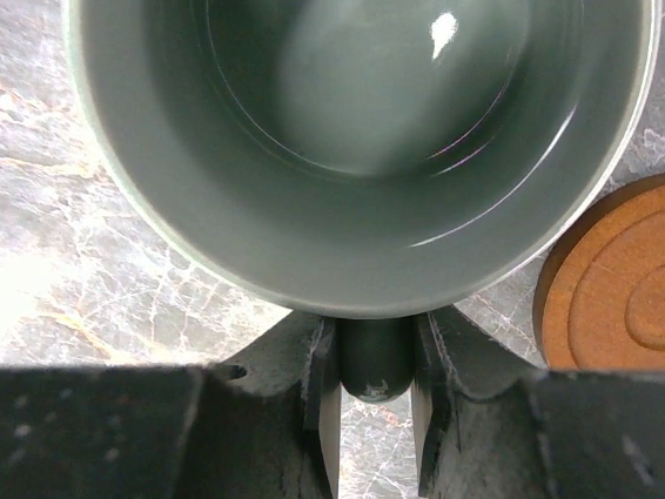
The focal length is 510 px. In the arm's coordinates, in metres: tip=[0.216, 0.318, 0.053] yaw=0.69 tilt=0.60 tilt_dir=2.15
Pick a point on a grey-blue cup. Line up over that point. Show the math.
Grey-blue cup: pixel (361, 94)
Going straight down, the gripper lands at: (379, 276)
Error right in the image ≈ -0.004 m
Error up in the image ≈ 0.053 m
Image right, in the arm's axes = (cos(yaw), sin(yaw)) = (cos(0.69), sin(0.69)) = (0.771, 0.637)
Image up, in the arm's axes = (-sin(yaw), cos(yaw)) = (-0.637, 0.771)
Move = error right × image right + error up × image up = -0.004 × (0.771, 0.637) + 0.053 × (-0.637, 0.771) = (-0.037, 0.038) m
Target = tip + move = (0.216, 0.318) + (-0.037, 0.038) = (0.179, 0.356) m
Length of the move = √((-0.037)² + 0.038²) = 0.053 m
Lined up already (within 0.02 m)? 0.053 ≥ 0.02, so no
